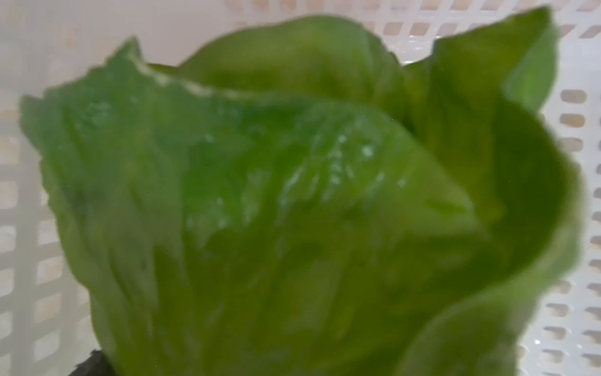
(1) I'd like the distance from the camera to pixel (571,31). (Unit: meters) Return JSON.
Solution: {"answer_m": 0.135}
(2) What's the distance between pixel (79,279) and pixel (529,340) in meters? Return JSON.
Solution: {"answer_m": 0.180}
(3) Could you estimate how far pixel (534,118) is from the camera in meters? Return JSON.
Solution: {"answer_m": 0.054}
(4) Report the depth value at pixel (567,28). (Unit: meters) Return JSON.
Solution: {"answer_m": 0.134}
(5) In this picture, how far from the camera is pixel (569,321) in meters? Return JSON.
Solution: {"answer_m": 0.158}
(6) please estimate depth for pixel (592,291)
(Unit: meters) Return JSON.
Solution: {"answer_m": 0.157}
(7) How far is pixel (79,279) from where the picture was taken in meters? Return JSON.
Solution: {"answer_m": 0.065}
